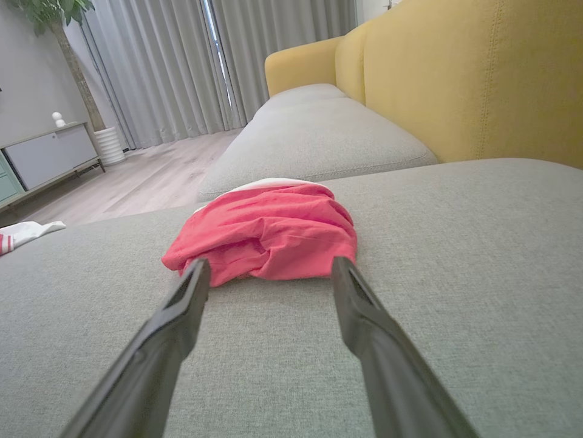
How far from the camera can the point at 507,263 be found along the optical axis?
24.3 centimetres

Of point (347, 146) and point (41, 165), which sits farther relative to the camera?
point (41, 165)

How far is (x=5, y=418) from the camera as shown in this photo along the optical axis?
18.0cm

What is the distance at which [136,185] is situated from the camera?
7.123 feet

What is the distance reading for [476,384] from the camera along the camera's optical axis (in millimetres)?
166

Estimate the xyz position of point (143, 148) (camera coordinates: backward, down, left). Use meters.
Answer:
(-3.789, -0.917, 1.912)

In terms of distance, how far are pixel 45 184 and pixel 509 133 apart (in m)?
2.768

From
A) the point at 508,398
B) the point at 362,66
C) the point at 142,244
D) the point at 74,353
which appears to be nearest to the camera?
the point at 508,398

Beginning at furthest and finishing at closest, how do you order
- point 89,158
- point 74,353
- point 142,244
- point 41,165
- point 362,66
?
1. point 89,158
2. point 41,165
3. point 362,66
4. point 142,244
5. point 74,353

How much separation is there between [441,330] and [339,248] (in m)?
0.090

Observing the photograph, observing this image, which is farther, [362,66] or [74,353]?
[362,66]

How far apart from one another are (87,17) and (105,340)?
4.358m

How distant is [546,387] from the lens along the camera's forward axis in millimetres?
159

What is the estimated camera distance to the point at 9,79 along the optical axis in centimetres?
231.8

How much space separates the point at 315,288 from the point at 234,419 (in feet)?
0.374

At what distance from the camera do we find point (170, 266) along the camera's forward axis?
257 mm

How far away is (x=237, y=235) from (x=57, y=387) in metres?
0.177

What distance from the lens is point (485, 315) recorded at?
204 mm

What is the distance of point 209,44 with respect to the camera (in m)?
3.369

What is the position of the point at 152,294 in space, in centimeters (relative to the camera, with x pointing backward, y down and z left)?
(-26.7, 7.1, 13.1)

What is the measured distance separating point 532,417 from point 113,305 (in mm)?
313

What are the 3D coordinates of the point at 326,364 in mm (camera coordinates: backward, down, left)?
(-188, 93, -22)

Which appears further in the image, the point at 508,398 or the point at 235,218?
the point at 235,218
